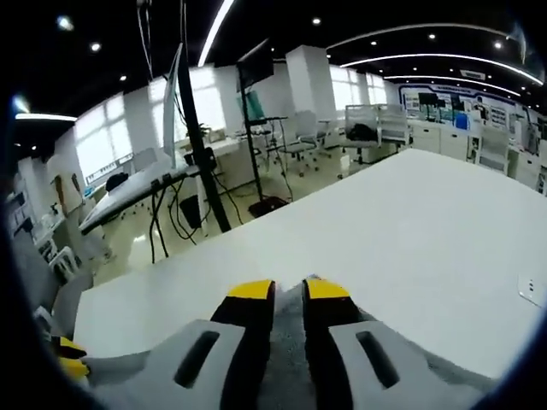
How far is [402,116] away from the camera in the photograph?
1.819 meters

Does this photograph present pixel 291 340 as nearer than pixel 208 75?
Yes

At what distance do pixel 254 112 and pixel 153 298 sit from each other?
56.38 inches

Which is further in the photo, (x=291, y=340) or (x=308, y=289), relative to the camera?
(x=291, y=340)

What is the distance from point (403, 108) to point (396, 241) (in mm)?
2474

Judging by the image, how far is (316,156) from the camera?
11.693ft

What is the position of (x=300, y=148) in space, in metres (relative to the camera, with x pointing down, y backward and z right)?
(-0.769, -2.628, 0.269)

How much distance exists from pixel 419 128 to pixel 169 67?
197.93 inches

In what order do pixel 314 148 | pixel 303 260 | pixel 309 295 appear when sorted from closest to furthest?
1. pixel 309 295
2. pixel 303 260
3. pixel 314 148

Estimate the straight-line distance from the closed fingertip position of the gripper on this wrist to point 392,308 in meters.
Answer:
0.113

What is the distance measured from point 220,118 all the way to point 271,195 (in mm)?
2910

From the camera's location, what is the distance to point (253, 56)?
1155mm

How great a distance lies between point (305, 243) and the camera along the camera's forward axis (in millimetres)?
254

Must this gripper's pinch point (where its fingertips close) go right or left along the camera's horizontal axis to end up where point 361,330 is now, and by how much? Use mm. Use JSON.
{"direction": "right", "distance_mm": 20}

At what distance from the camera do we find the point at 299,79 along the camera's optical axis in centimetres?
343.1

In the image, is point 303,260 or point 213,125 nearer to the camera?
point 303,260

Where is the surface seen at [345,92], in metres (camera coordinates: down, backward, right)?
(-3.248, -4.575, 1.920)

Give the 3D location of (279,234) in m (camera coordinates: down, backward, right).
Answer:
(0.055, -0.283, -0.005)

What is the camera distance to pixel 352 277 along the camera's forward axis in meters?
0.184

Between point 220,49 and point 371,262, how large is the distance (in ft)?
15.259

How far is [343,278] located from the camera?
0.186 m

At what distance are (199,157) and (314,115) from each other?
283.9 cm

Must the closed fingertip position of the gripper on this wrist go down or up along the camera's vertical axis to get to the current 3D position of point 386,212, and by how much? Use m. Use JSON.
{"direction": "up", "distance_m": 0.033}

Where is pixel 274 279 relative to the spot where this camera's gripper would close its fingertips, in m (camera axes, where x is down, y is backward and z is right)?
(0.040, -0.074, -0.020)

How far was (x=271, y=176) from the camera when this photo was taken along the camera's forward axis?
2872 mm

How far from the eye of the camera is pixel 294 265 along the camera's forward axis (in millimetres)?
218

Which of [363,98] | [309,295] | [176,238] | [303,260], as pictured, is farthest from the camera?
[363,98]
